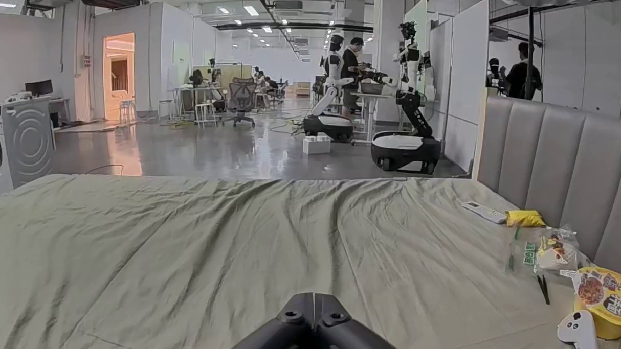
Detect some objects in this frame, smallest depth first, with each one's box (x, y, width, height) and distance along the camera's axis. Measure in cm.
1. clear plastic bag: [506, 227, 75, 48]; 55.3 cm
2. yellow snack packet: [506, 210, 40, 17]; 68.0 cm
3. office chair: [227, 78, 29, 49]; 507.3 cm

